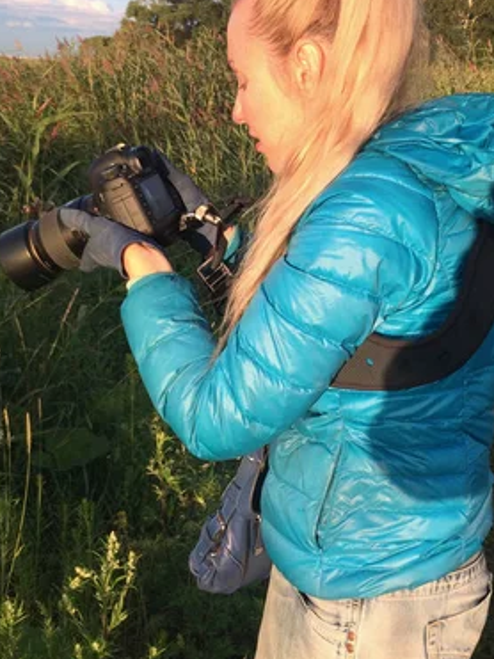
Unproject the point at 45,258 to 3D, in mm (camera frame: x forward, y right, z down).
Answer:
(1747, -396, -139)

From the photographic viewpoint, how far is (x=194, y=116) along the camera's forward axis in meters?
6.84

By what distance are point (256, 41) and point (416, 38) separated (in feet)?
0.86

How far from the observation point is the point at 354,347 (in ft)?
4.07

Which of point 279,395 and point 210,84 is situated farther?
point 210,84

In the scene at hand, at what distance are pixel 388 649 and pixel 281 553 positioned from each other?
223 millimetres

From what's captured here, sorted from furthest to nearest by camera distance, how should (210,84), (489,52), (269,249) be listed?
(489,52)
(210,84)
(269,249)

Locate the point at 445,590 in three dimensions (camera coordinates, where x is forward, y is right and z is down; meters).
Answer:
(1.43, 0.32, 0.42)

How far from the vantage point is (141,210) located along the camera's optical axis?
1591 mm

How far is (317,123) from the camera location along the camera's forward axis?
1.40 m

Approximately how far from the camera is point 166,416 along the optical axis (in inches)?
51.5

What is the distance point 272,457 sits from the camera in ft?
4.86

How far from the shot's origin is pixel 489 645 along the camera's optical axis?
9.15 feet

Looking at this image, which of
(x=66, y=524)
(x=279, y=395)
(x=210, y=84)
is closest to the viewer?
(x=279, y=395)

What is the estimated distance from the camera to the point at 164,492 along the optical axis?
116 inches

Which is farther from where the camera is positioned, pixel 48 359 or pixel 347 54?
pixel 48 359

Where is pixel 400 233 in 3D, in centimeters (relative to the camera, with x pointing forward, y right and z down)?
(122, 21, -13)

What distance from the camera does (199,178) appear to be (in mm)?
6282

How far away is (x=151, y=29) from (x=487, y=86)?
3042mm

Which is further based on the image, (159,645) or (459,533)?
(159,645)

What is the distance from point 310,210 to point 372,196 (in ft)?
0.34

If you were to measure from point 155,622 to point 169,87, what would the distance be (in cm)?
509

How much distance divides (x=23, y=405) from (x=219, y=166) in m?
3.50
